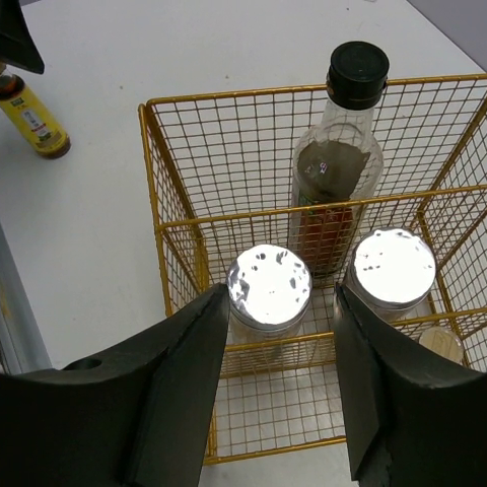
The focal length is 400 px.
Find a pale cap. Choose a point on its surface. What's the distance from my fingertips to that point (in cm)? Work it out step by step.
Where the fingertips would meet: at (280, 293), depth ≈ 14.9 cm
Pale cap: at (441, 343), depth ≈ 24.4 cm
Ahead = object depth - fingertip depth = 24.4 - 14.9 = 9.5 cm
Right of the fingertips ≈ 9.5 cm
Down from the fingertips ≈ 4.1 cm
Distance = sqrt(ahead^2 + right^2 + down^2) = sqrt(9.5^2 + 9.5^2 + 4.1^2) = 14.0 cm
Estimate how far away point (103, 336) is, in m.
0.42
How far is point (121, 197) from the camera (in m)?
0.50
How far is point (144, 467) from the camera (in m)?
0.07
